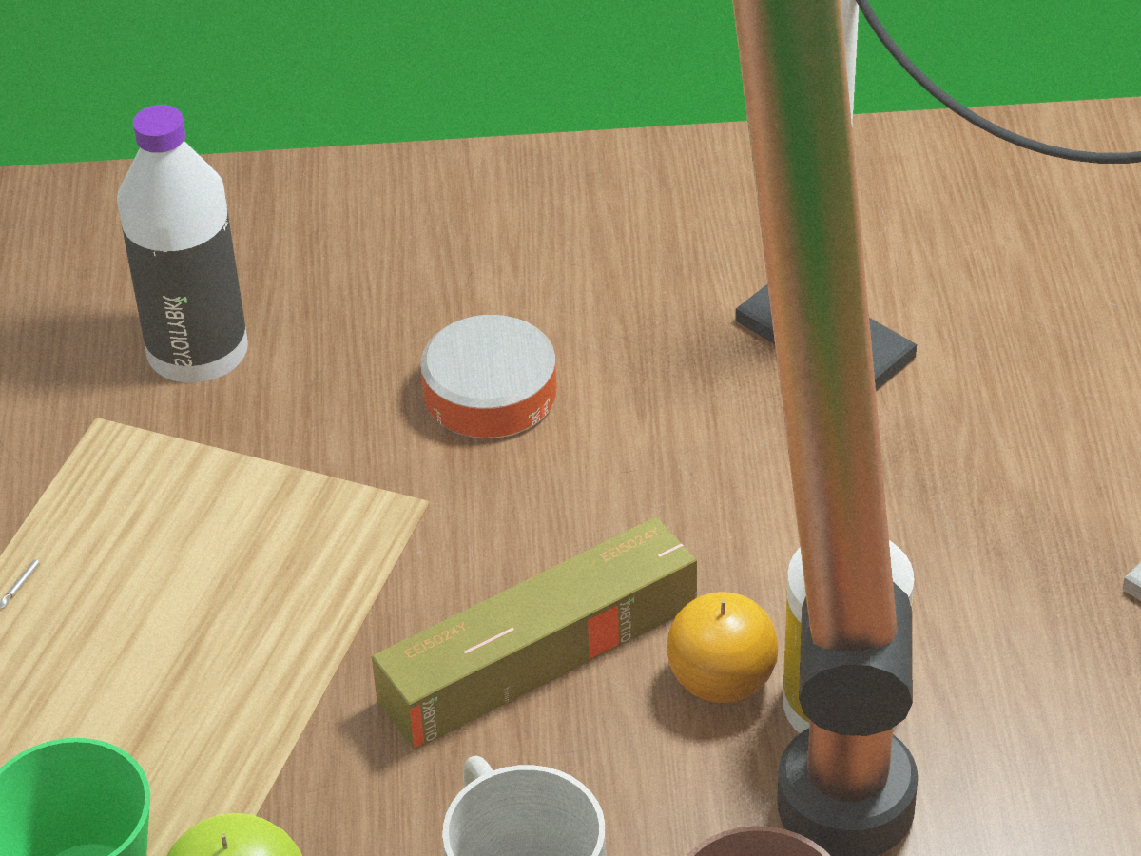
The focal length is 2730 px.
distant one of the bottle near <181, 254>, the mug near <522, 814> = The bottle
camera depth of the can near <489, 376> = 1.71 meters
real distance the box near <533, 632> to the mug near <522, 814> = 0.14 meters
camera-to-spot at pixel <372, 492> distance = 1.69 meters
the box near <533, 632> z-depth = 1.55 meters
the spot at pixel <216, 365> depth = 1.76 meters
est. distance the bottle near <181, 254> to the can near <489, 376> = 0.20 meters
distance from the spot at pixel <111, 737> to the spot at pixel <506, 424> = 0.32 meters
